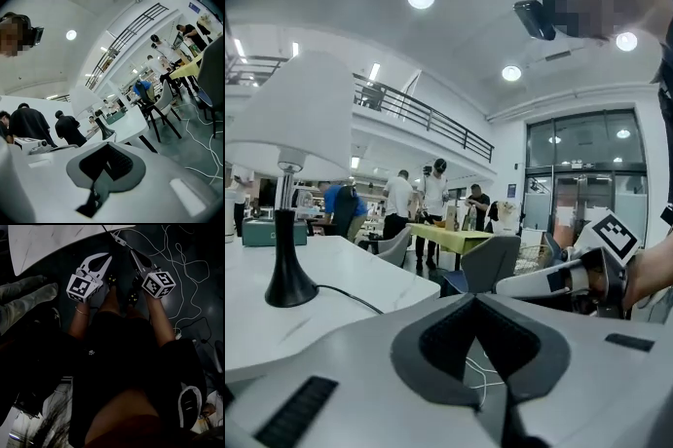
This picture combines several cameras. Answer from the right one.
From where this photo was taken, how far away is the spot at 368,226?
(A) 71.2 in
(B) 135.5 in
B
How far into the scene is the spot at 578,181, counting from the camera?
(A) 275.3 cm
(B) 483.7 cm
A
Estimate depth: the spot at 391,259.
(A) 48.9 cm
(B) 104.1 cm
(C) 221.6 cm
B
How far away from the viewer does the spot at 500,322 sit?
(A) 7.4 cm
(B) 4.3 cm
A
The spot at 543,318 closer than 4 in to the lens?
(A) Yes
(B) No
A
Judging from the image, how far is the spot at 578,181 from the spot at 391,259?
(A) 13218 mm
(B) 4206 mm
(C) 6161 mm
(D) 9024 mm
B
